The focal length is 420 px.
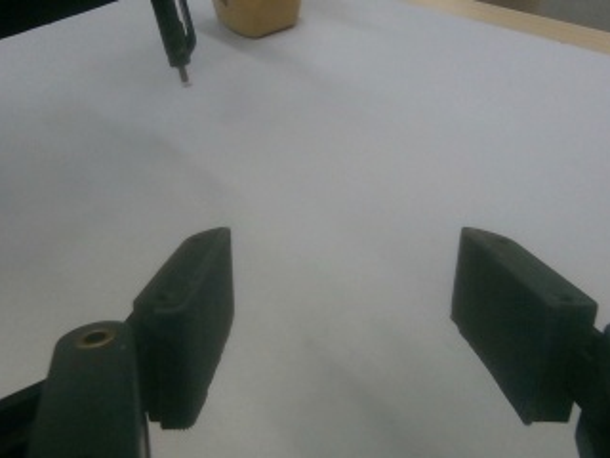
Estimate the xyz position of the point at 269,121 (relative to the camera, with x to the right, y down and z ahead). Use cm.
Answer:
(-2.3, -7.1, 27.2)

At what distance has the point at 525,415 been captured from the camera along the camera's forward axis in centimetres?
7.5

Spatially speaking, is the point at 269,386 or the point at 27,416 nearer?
the point at 27,416

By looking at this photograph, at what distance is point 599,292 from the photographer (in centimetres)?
17.1

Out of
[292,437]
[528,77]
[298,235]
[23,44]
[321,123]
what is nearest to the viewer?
[292,437]

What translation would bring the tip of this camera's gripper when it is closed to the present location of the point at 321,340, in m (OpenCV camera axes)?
(-0.003, 0.038, 0.052)

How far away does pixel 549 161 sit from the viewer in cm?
22.9

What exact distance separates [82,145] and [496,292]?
0.869 feet

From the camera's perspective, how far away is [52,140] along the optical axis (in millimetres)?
271

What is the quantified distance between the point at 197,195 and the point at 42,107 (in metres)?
0.166

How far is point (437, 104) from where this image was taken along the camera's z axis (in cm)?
27.4

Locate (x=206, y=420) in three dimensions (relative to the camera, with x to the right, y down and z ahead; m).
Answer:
(-0.035, 0.068, 0.146)

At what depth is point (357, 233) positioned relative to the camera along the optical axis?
201 millimetres

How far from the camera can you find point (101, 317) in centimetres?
17.7

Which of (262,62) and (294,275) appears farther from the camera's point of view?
(262,62)

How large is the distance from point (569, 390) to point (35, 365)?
18.1 cm

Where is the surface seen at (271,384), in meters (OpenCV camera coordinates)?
(-0.012, 0.058, 0.154)

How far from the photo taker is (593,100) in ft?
0.875

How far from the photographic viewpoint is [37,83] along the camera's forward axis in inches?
12.84

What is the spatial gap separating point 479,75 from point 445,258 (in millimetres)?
176

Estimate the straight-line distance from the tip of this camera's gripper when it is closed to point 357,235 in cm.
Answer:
9.0

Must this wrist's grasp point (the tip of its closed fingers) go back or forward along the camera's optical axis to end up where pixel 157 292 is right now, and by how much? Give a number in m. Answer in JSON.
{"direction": "back", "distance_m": 0.040}

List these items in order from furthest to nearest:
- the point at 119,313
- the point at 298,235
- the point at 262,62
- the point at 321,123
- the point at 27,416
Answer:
the point at 262,62 → the point at 321,123 → the point at 298,235 → the point at 119,313 → the point at 27,416

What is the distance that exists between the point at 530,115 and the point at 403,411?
0.683 ft

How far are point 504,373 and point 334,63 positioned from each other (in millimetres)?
285

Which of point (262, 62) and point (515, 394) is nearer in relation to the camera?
point (515, 394)

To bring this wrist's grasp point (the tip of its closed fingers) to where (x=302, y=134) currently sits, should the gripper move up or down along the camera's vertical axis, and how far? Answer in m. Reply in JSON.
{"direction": "up", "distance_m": 0.065}
